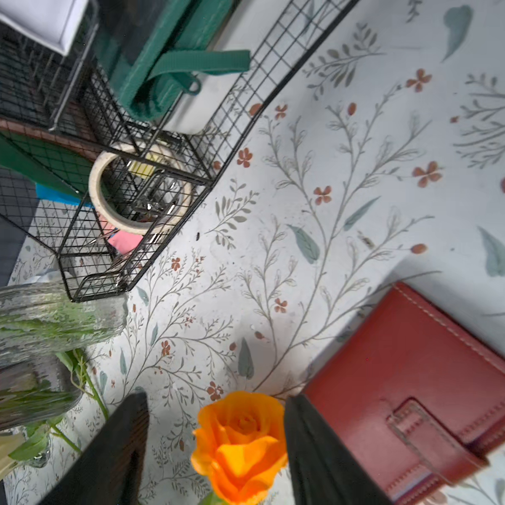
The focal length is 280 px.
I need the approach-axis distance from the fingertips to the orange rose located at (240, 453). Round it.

around 0.04 metres

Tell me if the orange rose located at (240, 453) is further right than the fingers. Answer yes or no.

yes

